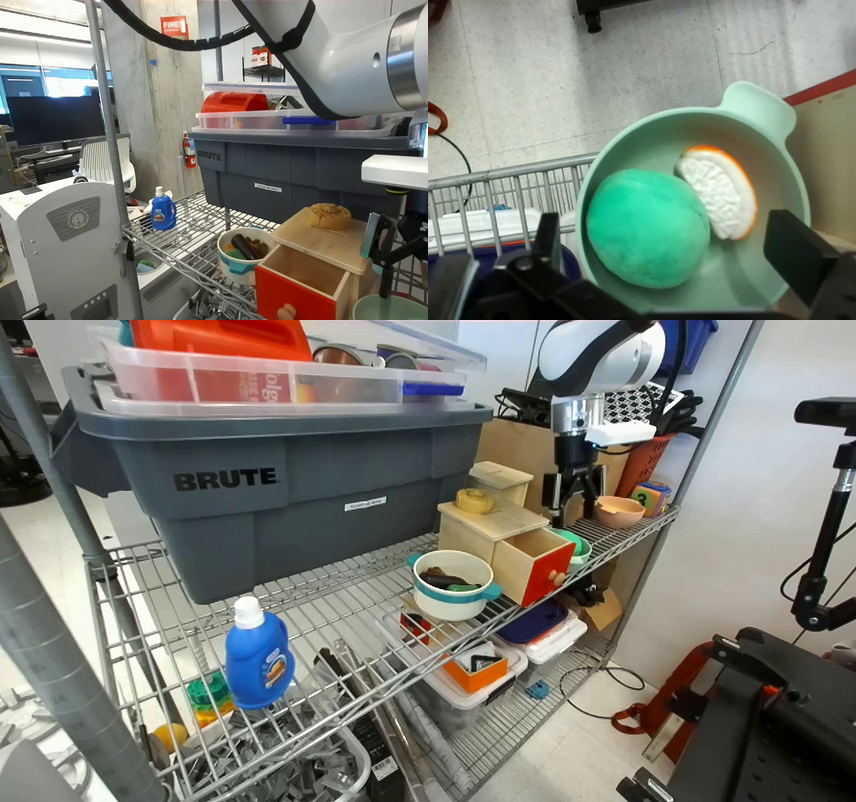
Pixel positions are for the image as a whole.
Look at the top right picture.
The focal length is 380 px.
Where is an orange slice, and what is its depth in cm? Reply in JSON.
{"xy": [721, 191], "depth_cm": 20.9}
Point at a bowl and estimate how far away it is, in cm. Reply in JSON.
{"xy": [680, 130], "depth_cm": 20.6}
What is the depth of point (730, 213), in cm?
20.9
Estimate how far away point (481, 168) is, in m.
0.962
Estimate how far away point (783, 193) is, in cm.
20.0
